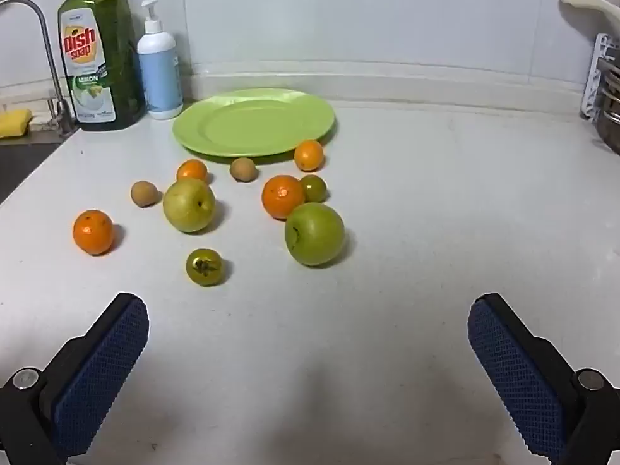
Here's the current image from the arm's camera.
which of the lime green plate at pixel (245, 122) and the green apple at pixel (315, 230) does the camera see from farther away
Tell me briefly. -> The lime green plate is further.
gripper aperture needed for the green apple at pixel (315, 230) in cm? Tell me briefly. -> My estimate is 4.8 cm.
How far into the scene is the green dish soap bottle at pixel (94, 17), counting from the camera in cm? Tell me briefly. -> Around 45.5 cm.
